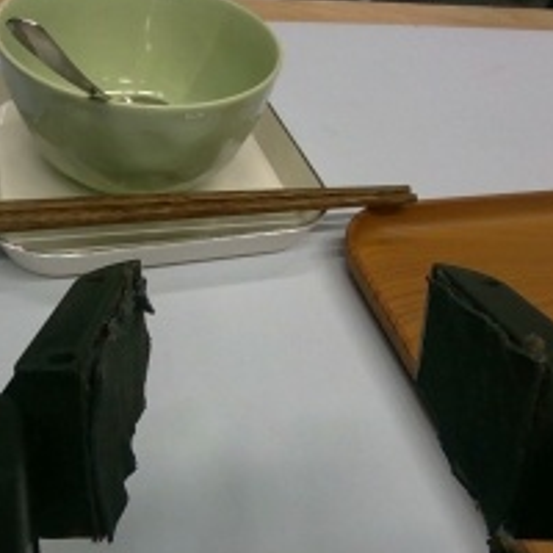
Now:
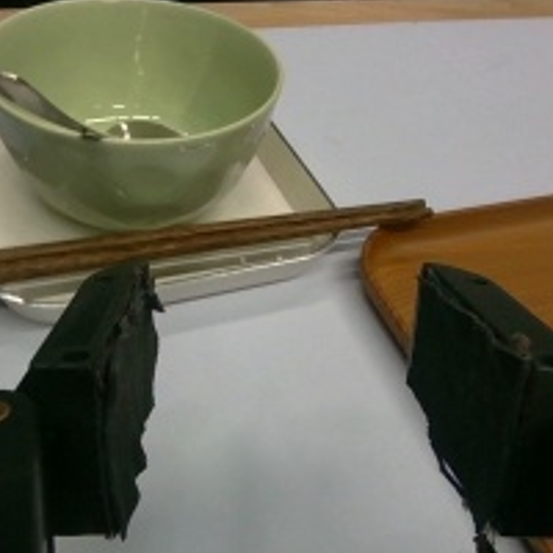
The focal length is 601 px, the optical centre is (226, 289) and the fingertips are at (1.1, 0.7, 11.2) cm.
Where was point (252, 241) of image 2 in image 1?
[244, 212]
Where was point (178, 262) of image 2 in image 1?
[172, 227]
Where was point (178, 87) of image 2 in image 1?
[183, 66]
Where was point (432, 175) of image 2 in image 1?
[419, 165]
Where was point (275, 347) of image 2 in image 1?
[259, 312]
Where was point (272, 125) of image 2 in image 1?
[269, 106]
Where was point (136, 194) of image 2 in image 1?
[137, 159]
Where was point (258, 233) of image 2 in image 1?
[250, 204]
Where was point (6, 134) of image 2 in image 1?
[18, 95]
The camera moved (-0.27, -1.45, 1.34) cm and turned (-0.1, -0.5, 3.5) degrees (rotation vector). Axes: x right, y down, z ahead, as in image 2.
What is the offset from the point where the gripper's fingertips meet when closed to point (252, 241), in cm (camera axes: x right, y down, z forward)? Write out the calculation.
Match in image 1: (244, 212)
Lens distortion: small
Without the rotation = (244, 212) rotated by (0.1, 0.5, -3.5) degrees = (244, 210)
Shift in y = 210 − 241 = -31 px
Pixels from centre = 210 − 289 = -79 px
Depth = (focal length × move down − pixels from centre × move ahead) / shift = (601 × (-1.45) − (-79) × 1.34) / (-31) = (-871.45 − (-105.86)) / (-31) = -765.59 / (-31) = 24.7 cm
Right of the camera = (x − centre x) × depth / focal length = (252 − 226) × 24.7 / 601 = 1.1 cm
Down from the camera = (y − centre y) × depth / focal length = (241 − 289) × 24.7 / 601 = -2.0 cm
From the fingertips = (right, down, depth) − fingertips = (1.1, -2.0, 24.7) − (1.1, 0.7, 11.2) = (0.0, -2.7, 13.5) cm
Between the fingers? no
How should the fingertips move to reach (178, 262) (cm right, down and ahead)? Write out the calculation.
Match in image 1: (172, 227)
Lens distortion: small
Without the rotation = (172, 227) rotated by (0.1, 0.5, -3.5) degrees = (174, 229)
Shift in y = 229 − 262 = -33 px
Pixels from centre = 229 − 289 = -60 px
Depth = (focal length × move down − pixels from centre × move ahead) / shift = (601 × (-1.45) − (-60) × 1.34) / (-33) = (-871.45 − (-80.4)) / (-33) = -791.05 / (-33) = 24.0 cm
Right of the camera = (x − centre x) × depth / focal length = (178 − 226) × 24.0 / 601 = -1.9 cm
Down from the camera = (y − centre y) × depth / focal length = (262 − 289) × 24.0 / 601 = -1.1 cm
From the fingertips = (right, down, depth) − fingertips = (-1.9, -1.1, 24.0) − (1.1, 0.7, 11.2) = (-3.0, -1.8, 12.8) cm
Between the fingers? no
